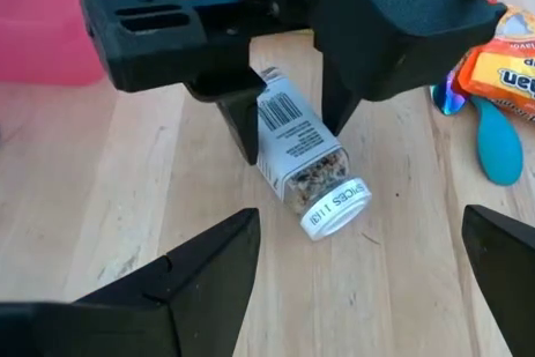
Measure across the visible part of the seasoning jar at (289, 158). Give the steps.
Physical size ~ 4.7 cm
Edges: (265, 178), (327, 130)
Apparent size = sqrt((327 - 265)**2 + (178 - 130)**2) = 78 px
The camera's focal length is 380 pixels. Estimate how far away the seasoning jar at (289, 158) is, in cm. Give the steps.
Distance = focal length * physical size / apparent size = 380 * 4.7 / 78 = 22.9 cm
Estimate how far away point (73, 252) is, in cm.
21.7
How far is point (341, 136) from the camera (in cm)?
27.6
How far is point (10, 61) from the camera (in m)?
0.240
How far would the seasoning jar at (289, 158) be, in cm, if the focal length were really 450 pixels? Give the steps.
Distance = focal length * physical size / apparent size = 450 * 4.7 / 78 = 27.1 cm
